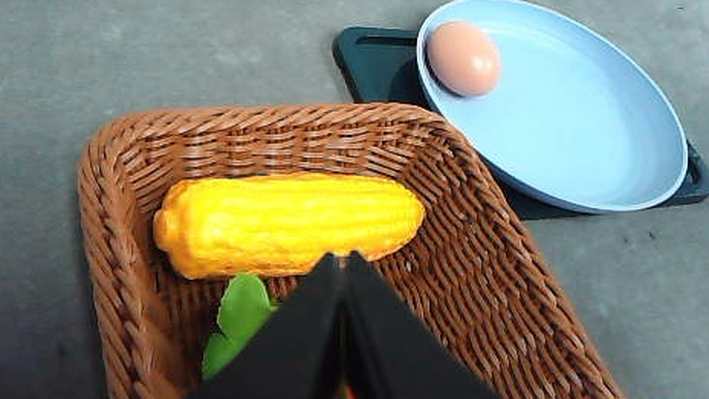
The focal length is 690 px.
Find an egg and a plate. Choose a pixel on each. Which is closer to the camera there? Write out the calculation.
Egg: pixel (462, 52), depth ≈ 47.1 cm
Plate: pixel (578, 129), depth ≈ 51.9 cm
Comparison: 47.1 < 51.9
Answer: egg
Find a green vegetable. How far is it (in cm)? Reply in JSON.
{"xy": [245, 304], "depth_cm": 25.7}
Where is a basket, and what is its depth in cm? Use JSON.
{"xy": [472, 274], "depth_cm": 34.3}
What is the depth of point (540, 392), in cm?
30.7
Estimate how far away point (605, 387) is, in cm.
29.1
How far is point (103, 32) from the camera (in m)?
0.428
